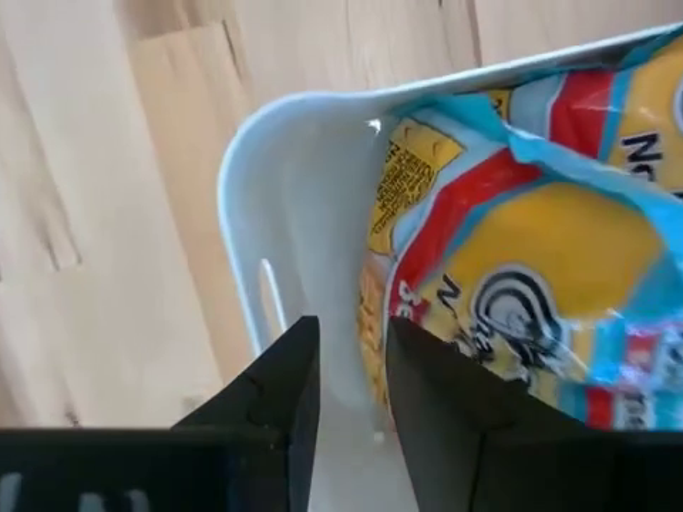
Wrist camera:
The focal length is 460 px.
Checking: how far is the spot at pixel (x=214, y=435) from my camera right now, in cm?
Approximately 3.5 centimetres.
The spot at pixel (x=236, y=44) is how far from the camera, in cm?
Approximately 17.2 centimetres.
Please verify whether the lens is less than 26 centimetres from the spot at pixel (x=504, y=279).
Yes.
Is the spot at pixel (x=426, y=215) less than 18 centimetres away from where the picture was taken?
Yes.
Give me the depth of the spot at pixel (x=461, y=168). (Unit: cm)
Approximately 12.6 centimetres.
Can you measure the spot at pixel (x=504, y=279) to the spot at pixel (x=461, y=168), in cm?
Approximately 3.3 centimetres.
